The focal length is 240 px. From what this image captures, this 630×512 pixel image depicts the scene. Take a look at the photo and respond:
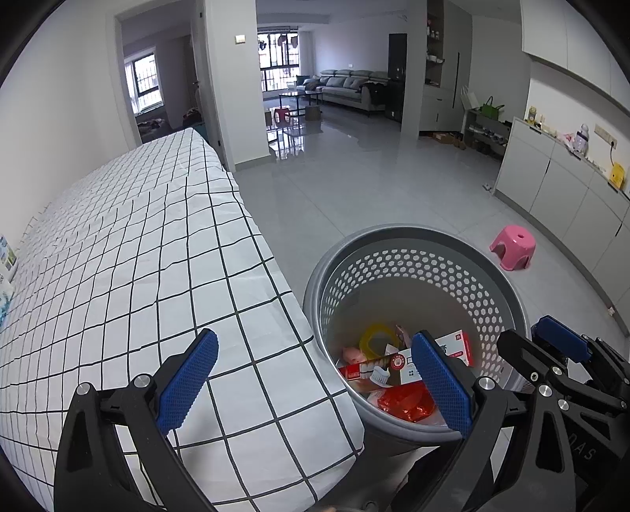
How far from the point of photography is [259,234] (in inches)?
10.18

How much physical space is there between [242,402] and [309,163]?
7.527ft

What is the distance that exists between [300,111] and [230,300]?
4.653 m

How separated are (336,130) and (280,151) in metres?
1.106

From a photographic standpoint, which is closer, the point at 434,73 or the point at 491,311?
the point at 491,311

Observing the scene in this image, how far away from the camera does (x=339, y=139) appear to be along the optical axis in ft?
8.835

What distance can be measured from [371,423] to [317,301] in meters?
0.117

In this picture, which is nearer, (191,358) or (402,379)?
(191,358)

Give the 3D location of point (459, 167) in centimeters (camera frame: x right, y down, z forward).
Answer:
(162.5, -108.6, 220.3)

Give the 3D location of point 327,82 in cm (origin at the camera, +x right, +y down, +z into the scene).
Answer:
(30.5, -439.1, 465.0)

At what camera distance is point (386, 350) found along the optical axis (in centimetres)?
39.7

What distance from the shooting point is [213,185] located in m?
0.349

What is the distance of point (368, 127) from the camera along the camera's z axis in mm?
3158

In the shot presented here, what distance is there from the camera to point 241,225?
274mm

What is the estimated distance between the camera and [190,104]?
3.954 metres

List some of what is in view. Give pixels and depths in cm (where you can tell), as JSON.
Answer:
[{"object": "checked tablecloth", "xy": [130, 256], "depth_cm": 24.3}, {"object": "red-and-white toothpaste box", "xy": [394, 364], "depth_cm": 31.8}, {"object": "pink stool", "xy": [512, 246], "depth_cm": 110.3}, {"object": "white cabinets", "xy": [567, 189]}, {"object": "crumpled red wrapper", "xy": [406, 406], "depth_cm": 29.3}, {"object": "tiled floor", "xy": [354, 189], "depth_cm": 178.7}]

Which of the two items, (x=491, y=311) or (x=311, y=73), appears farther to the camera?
(x=311, y=73)

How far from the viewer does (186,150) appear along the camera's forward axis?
1.753ft
